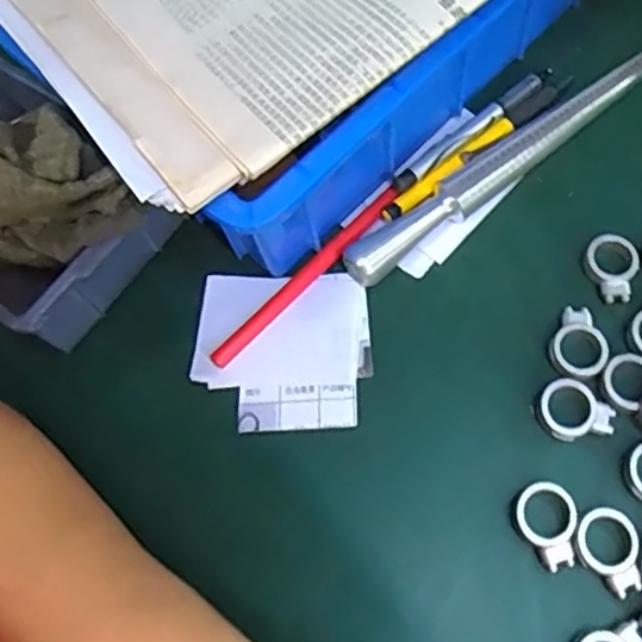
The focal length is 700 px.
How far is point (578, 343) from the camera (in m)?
0.329
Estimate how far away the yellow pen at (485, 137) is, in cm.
37.3
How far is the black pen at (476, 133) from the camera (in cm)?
37.8
